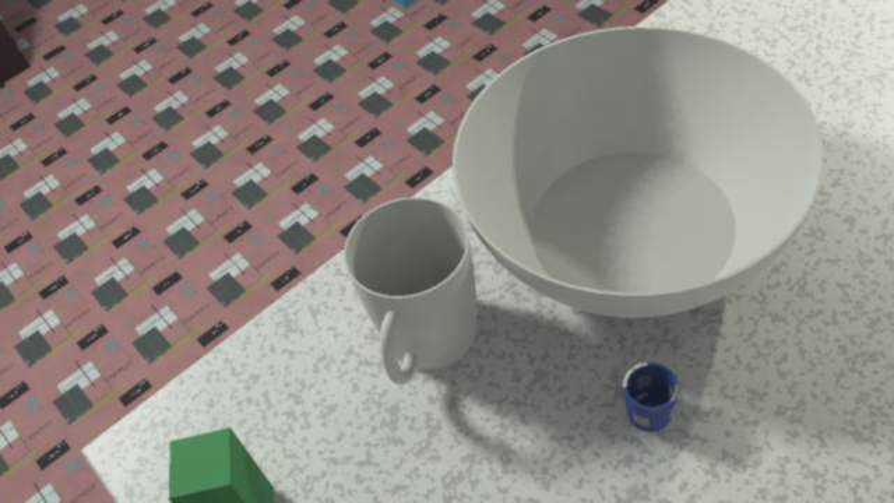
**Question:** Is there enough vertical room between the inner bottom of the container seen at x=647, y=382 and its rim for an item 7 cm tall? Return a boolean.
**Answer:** False

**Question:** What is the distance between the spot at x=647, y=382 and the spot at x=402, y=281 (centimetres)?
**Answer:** About 20 cm.

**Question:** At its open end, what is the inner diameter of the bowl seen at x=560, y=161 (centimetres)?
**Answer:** About 25 cm.

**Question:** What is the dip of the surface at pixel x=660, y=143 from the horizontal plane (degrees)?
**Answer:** About 48 deg.

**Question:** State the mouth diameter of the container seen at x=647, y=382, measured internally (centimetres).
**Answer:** About 3 cm.

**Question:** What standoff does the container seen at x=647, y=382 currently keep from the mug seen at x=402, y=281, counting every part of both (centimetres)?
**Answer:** About 12 cm.

